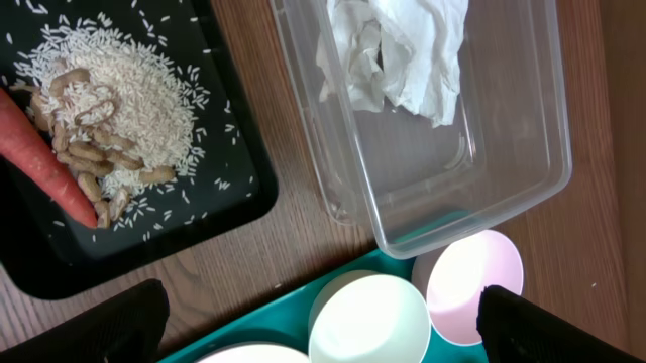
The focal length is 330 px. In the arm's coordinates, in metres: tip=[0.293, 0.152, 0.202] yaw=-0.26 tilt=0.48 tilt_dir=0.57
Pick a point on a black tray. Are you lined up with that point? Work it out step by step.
Black tray: at (57, 263)
Spot straight below the gripper: (243, 196)
Error right in the image ~ -0.143 m
Error up in the image ~ -0.046 m
Image right, in the arm's axes = (cos(yaw), sin(yaw)) = (cos(-0.26), sin(-0.26)) = (0.966, -0.257)
Image up, in the arm's axes = (-sin(yaw), cos(yaw)) = (0.257, 0.966)
Move = error right * image right + error up * image up = -0.143 * (0.966, -0.257) + (-0.046) * (0.257, 0.966) = (-0.150, -0.008) m
New position = tip + move = (0.293, 0.152) + (-0.150, -0.008) = (0.143, 0.144) m
Length of the move = sqrt((-0.150)**2 + (-0.008)**2) = 0.150 m
Lined up (within 0.02 m)? 0.150 >= 0.02, so no
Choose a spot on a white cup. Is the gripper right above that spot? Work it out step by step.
White cup: at (370, 329)
Spot straight below the gripper: (243, 196)
Error right in the image ~ 0.125 m
Error up in the image ~ -0.145 m
Image right, in the arm's axes = (cos(yaw), sin(yaw)) = (cos(-0.26), sin(-0.26)) = (0.966, -0.257)
Image up, in the arm's axes = (-sin(yaw), cos(yaw)) = (0.257, 0.966)
Move = error right * image right + error up * image up = 0.125 * (0.966, -0.257) + (-0.145) * (0.257, 0.966) = (0.083, -0.172) m
New position = tip + move = (0.293, 0.152) + (0.083, -0.172) = (0.376, -0.020) m
Length of the move = sqrt(0.083**2 + (-0.172)**2) = 0.191 m
Lined up (within 0.02 m)? 0.191 >= 0.02, so no
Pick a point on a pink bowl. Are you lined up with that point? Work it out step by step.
Pink bowl: at (478, 262)
Spot straight below the gripper: (243, 196)
Error right in the image ~ 0.254 m
Error up in the image ~ -0.084 m
Image right, in the arm's axes = (cos(yaw), sin(yaw)) = (cos(-0.26), sin(-0.26)) = (0.966, -0.257)
Image up, in the arm's axes = (-sin(yaw), cos(yaw)) = (0.257, 0.966)
Move = error right * image right + error up * image up = 0.254 * (0.966, -0.257) + (-0.084) * (0.257, 0.966) = (0.224, -0.146) m
New position = tip + move = (0.293, 0.152) + (0.224, -0.146) = (0.517, 0.006) m
Length of the move = sqrt(0.224**2 + (-0.146)**2) = 0.267 m
Lined up (within 0.02 m)? 0.267 >= 0.02, so no
